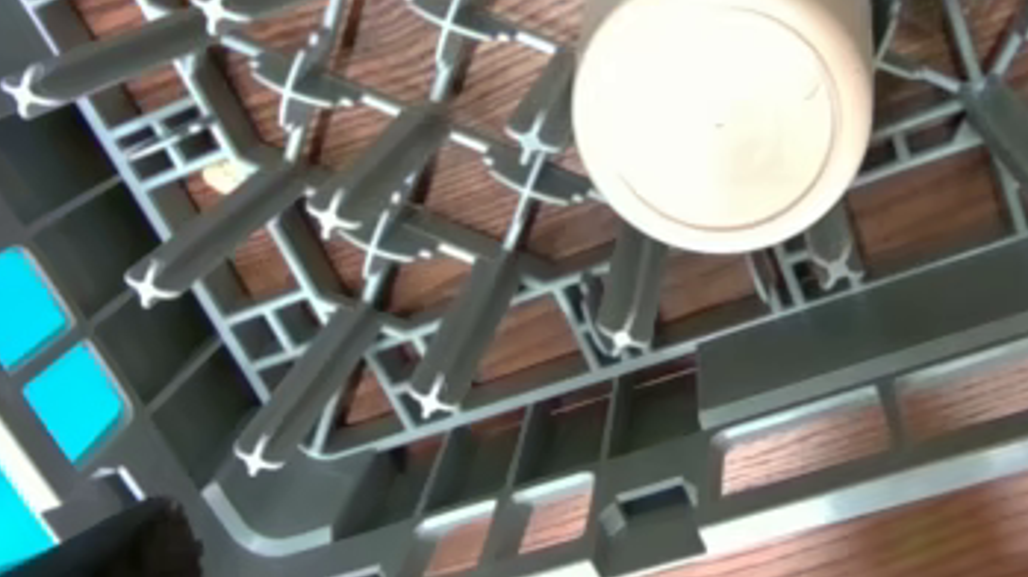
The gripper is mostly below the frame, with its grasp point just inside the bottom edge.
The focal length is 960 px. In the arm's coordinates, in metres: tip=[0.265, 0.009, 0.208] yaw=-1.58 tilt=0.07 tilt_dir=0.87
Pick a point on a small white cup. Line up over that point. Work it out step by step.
Small white cup: pixel (723, 78)
Going straight down, the gripper lands at: (679, 195)
Offset right in the image ≈ 0.008 m
Offset up in the image ≈ 0.023 m
Image right, in the arm's axes = (cos(yaw), sin(yaw)) = (cos(-1.58), sin(-1.58)) = (-0.009, -1.000)
Image up, in the arm's axes = (-sin(yaw), cos(yaw)) = (1.000, -0.009)
Move = offset right × image right + offset up × image up = 0.008 × (-0.009, -1.000) + 0.023 × (1.000, -0.009) = (0.023, -0.008) m
Goal = tip + move = (0.265, 0.009) + (0.023, -0.008) = (0.288, 0.001) m
Distance to move = √(0.023² + (-0.008)²) = 0.024 m
Lined up before moving (within 0.02 m)? 0.024 ≥ 0.02, so no
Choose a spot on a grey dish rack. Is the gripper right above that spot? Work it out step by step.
Grey dish rack: pixel (434, 516)
Going straight down, the gripper lands at: (679, 195)
Offset right in the image ≈ -0.073 m
Offset up in the image ≈ -0.129 m
Image right, in the arm's axes = (cos(yaw), sin(yaw)) = (cos(-1.58), sin(-1.58)) = (-0.009, -1.000)
Image up, in the arm's axes = (-sin(yaw), cos(yaw)) = (1.000, -0.009)
Move = offset right × image right + offset up × image up = -0.073 × (-0.009, -1.000) + (-0.129) × (1.000, -0.009) = (-0.128, 0.074) m
Goal = tip + move = (0.265, 0.009) + (-0.128, 0.074) = (0.137, 0.083) m
Distance to move = √((-0.128)² + 0.074²) = 0.148 m
Lined up (within 0.02 m)? 0.148 ≥ 0.02, so no
